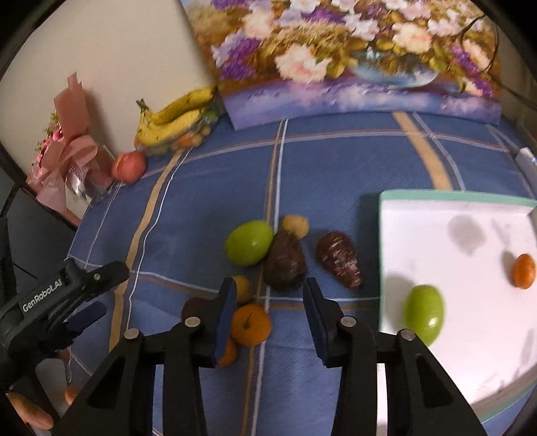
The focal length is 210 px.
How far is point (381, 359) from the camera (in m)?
0.06
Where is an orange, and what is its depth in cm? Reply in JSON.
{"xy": [250, 324], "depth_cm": 15.5}
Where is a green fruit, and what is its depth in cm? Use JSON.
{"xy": [248, 242], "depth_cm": 18.9}
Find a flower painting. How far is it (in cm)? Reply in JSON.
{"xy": [280, 59], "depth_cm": 24.3}
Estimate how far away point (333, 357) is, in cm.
6.4
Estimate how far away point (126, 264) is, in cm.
27.5
